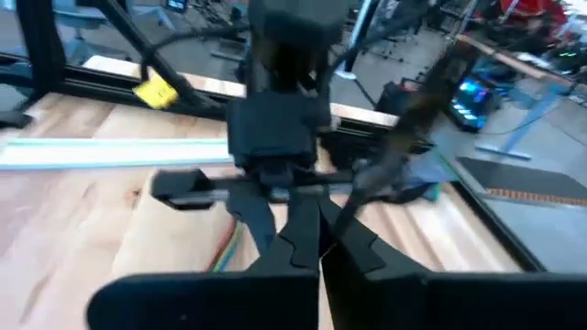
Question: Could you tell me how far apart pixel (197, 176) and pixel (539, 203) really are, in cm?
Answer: 321.9 cm

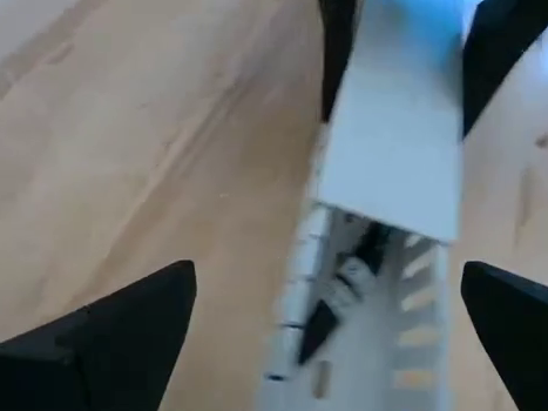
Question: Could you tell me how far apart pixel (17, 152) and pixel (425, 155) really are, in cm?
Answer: 18.2 cm

